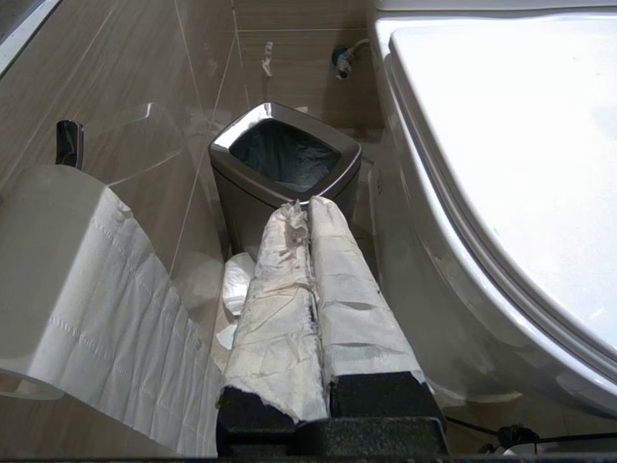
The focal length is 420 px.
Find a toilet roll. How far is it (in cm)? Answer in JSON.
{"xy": [62, 317], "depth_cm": 18.8}
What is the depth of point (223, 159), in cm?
65.7
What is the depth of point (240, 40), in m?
0.955
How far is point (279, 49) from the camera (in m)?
0.957
